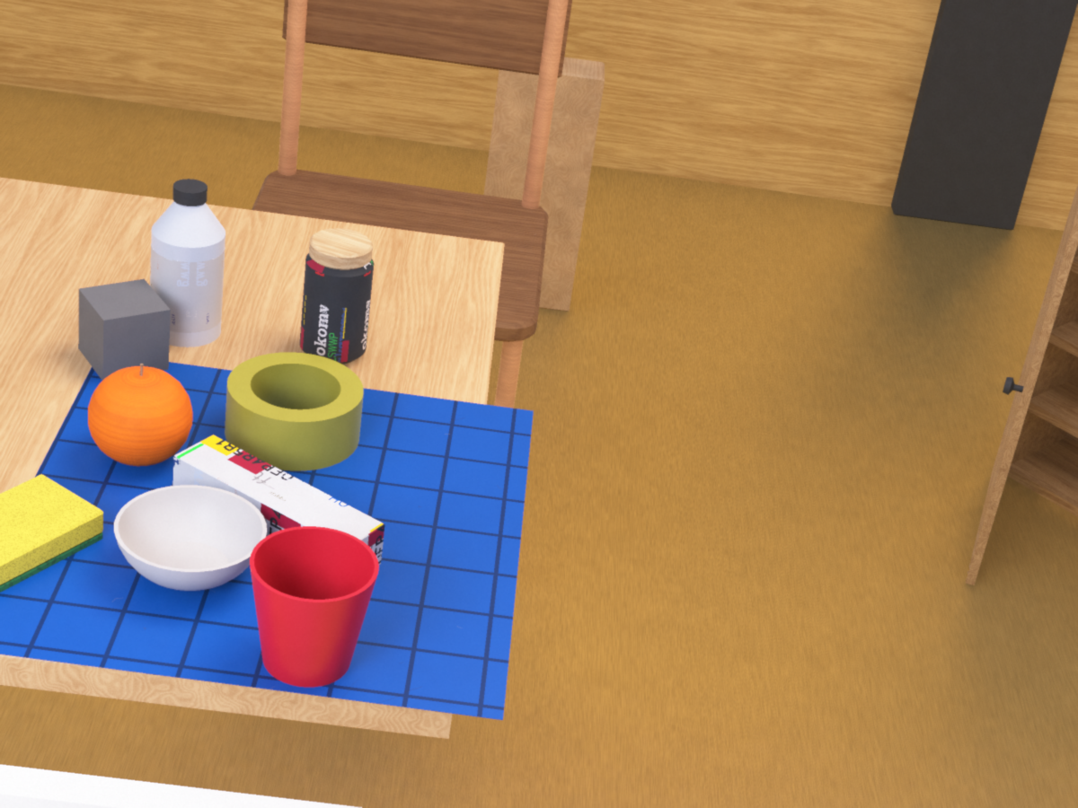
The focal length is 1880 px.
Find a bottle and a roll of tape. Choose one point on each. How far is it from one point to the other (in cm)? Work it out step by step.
Bottle: at (189, 265), depth ≈ 166.9 cm
Roll of tape: at (294, 428), depth ≈ 153.8 cm
Difference across the image ≈ 18.1 cm
Depth difference = 166.9 - 153.8 = 13.1 cm
Total distance = sqrt(difference across the image^2 + depth difference^2) = sqrt(18.1^2 + 13.1^2) = 22.3 cm
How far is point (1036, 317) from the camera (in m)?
3.865
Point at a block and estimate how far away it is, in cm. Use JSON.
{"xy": [123, 327], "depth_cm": 162.5}
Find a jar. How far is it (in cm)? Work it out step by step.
Location: (337, 294)
Edge pixels: (302, 293), (370, 298)
Apparent size = sqrt((370 - 302)^2 + (298 - 293)^2) = 68 px
Real size ≈ 6.1 cm
Depth = focal length * real size / apparent size = 1880 * 6.1 / 68 = 168.6 cm
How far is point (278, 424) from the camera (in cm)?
153.6
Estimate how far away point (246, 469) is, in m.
1.483
